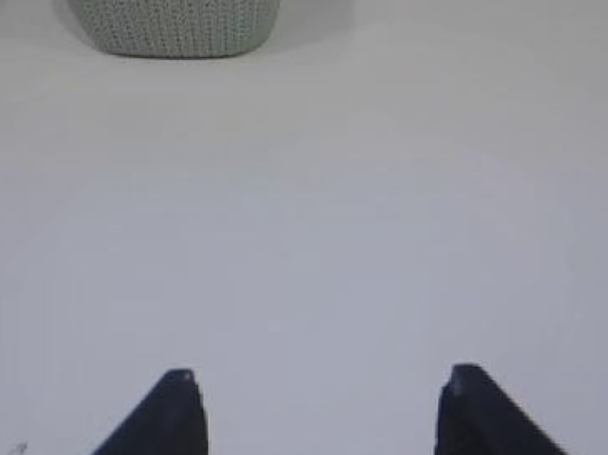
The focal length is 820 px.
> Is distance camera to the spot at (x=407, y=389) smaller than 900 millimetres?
yes
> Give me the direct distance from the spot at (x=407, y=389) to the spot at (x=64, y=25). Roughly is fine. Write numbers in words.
three hundred fifty-nine millimetres
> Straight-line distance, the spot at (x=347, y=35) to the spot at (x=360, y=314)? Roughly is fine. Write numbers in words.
two hundred thirty-seven millimetres
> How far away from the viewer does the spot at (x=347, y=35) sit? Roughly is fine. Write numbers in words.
five hundred sixty-nine millimetres
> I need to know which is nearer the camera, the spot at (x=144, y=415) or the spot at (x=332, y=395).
the spot at (x=144, y=415)
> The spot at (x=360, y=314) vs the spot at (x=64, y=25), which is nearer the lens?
the spot at (x=360, y=314)
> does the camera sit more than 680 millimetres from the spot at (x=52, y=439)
no
